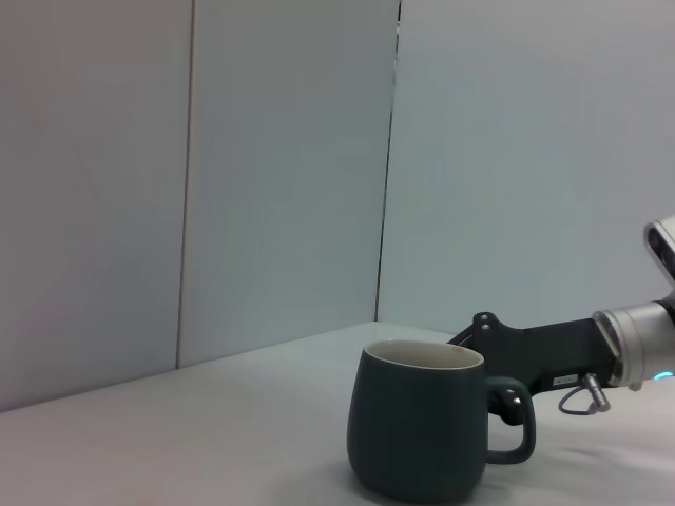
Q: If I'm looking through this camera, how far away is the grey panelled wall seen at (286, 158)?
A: 76.3 centimeters.
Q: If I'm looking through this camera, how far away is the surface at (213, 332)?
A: 69.9 centimeters.
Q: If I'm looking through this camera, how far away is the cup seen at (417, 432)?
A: 39.5 centimeters.
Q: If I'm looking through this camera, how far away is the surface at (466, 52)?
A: 89.5 centimeters.
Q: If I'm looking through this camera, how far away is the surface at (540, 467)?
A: 47.1 centimeters.
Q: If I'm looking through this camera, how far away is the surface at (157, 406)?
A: 55.0 centimeters.
